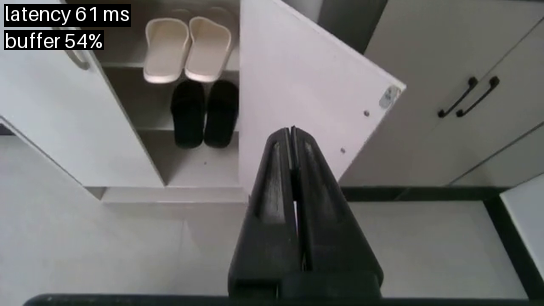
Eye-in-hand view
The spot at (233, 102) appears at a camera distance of 30 in.
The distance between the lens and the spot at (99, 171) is 34 in.
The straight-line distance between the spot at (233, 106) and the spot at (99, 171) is 19 in.
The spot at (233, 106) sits 30 in from the camera.
